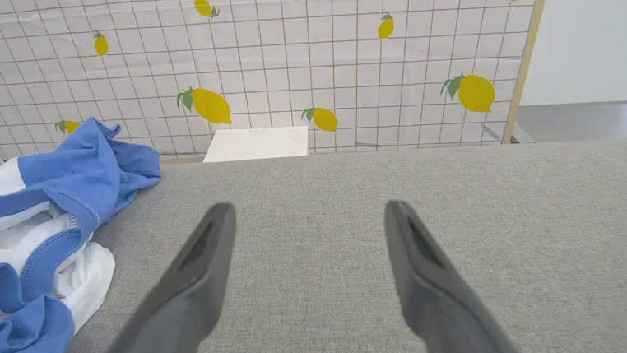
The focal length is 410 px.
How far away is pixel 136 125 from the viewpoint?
0.958 meters

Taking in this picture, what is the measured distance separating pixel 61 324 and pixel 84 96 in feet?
2.733

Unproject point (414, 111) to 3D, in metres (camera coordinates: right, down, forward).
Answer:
(0.228, -0.149, 0.939)

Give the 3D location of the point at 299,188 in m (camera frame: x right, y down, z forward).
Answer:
(-0.014, 0.011, 0.381)

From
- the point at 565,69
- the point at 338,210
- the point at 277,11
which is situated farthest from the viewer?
the point at 565,69

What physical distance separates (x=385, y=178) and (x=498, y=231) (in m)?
0.111

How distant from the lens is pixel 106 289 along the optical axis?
280 millimetres

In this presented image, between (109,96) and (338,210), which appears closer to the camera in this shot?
(338,210)

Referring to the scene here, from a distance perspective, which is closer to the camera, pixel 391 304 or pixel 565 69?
pixel 391 304

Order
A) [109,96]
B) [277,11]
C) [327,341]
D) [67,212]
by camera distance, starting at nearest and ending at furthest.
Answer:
[327,341], [67,212], [277,11], [109,96]

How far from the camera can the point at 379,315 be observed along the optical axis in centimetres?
25.6

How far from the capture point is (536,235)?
0.309 m

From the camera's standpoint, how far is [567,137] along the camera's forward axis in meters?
1.089

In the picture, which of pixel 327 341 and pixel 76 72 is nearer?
pixel 327 341

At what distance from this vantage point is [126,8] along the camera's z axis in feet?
2.637

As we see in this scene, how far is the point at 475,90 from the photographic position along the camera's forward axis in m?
0.910

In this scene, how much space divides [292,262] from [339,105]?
67.7 centimetres

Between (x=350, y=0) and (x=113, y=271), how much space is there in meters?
0.691

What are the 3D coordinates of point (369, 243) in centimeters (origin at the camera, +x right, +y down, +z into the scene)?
(4.3, 5.1, 31.1)

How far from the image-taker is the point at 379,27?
833mm

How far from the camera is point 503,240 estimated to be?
1.005 ft

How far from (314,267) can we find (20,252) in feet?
0.640

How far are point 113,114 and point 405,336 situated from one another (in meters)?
0.904
